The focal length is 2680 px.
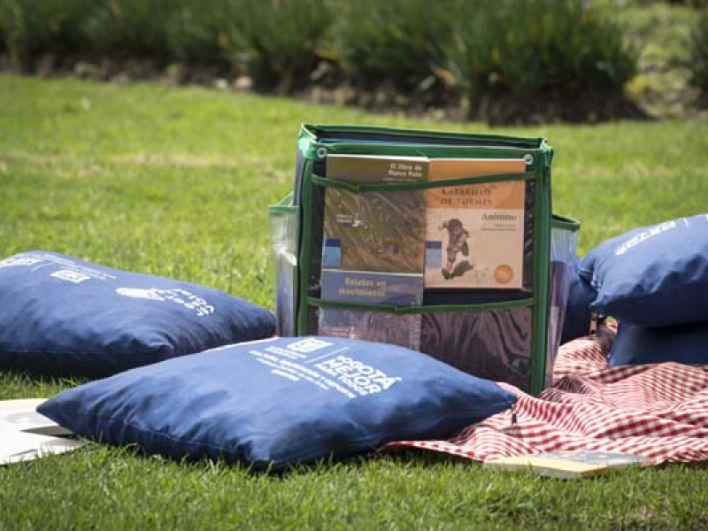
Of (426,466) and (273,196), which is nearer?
(426,466)

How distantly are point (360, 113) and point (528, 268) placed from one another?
16.2 metres

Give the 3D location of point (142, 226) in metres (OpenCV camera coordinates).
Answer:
(-1.27, -0.24, 16.07)

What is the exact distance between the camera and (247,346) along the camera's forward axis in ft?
25.6

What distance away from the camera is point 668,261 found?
9.23 m

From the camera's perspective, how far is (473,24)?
24023 mm

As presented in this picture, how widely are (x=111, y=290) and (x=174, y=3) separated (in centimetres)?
2052

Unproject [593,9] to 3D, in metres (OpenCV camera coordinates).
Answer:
(2.22, -2.37, 24.79)

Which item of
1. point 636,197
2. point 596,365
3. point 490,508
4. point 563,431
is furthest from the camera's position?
point 636,197

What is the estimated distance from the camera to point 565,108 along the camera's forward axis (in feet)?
79.8

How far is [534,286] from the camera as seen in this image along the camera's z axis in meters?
8.79

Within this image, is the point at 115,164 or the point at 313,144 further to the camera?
the point at 115,164

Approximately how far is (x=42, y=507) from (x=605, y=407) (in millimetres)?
2417

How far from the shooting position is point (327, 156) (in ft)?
28.4

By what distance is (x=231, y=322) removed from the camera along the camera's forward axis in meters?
9.46

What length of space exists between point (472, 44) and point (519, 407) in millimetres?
15588

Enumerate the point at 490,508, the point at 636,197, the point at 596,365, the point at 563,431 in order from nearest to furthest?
the point at 490,508, the point at 563,431, the point at 596,365, the point at 636,197

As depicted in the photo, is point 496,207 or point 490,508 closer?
point 490,508

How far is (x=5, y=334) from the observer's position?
9163 mm

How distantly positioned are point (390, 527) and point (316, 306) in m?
2.75

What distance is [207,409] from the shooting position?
704cm

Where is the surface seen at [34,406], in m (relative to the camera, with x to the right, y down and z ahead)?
(-0.96, 0.42, 8.05)

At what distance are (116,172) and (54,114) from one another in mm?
5791
